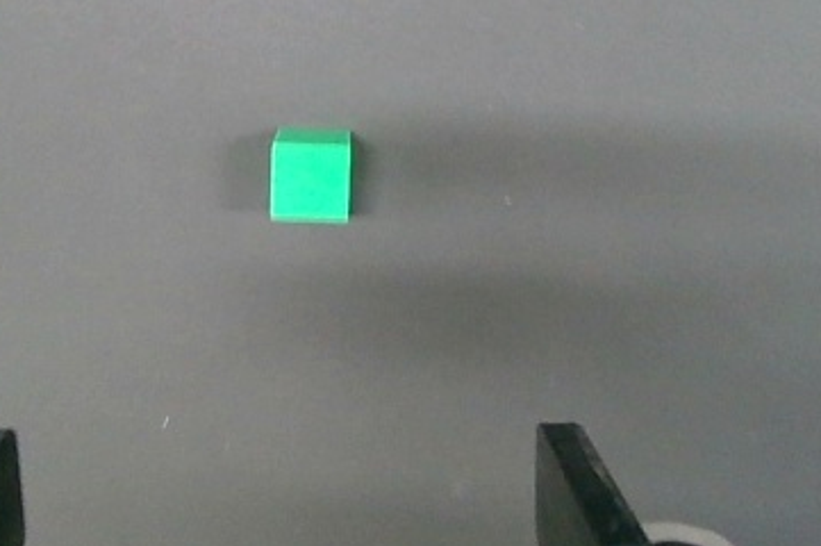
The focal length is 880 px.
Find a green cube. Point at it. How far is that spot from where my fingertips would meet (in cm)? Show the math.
Where the fingertips would meet: at (281, 484), depth ≈ 16.4 cm
Green cube: at (308, 158), depth ≈ 40.5 cm
Ahead = object depth − fingertip depth = 40.5 − 16.4 = 24.1 cm
Right of the fingertips ≈ -0.3 cm
Down from the fingertips ≈ -5.9 cm
Distance = √(ahead² + right² + down²) = √(24.1² + (-0.3)² + (-5.9)²) = 24.8 cm
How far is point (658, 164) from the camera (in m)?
0.426
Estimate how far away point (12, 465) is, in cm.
14.9
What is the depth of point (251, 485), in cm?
46.3
